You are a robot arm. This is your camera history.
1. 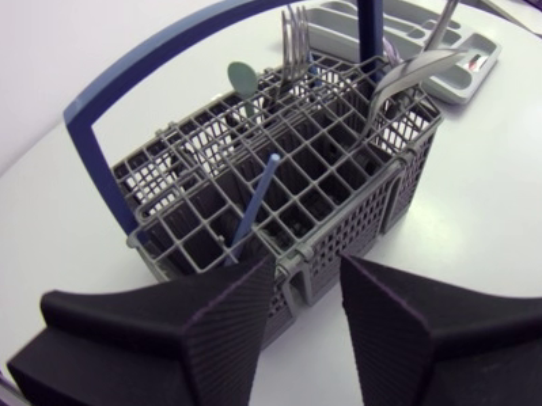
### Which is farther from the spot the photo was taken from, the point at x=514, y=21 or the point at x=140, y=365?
The point at x=514, y=21.

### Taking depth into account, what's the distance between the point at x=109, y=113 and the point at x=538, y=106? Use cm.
Roughly 76.0 cm.

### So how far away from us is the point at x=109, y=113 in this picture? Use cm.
It's 48.5 cm away.

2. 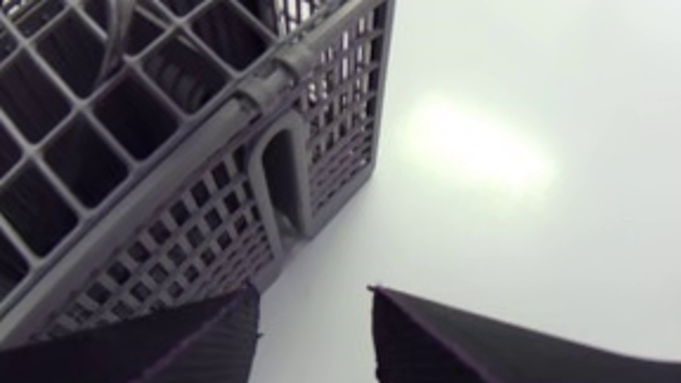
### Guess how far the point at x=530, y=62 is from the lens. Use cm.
The camera is 27.1 cm from the point at x=530, y=62.

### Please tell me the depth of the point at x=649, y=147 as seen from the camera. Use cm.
Maybe 24.7 cm.

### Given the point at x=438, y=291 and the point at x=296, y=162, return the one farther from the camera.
The point at x=438, y=291.

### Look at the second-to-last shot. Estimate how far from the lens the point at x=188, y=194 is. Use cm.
Its depth is about 17.9 cm.

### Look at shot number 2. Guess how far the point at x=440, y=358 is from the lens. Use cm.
I'd estimate 6.9 cm.

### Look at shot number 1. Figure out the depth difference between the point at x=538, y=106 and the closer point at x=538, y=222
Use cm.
10.8 cm farther.

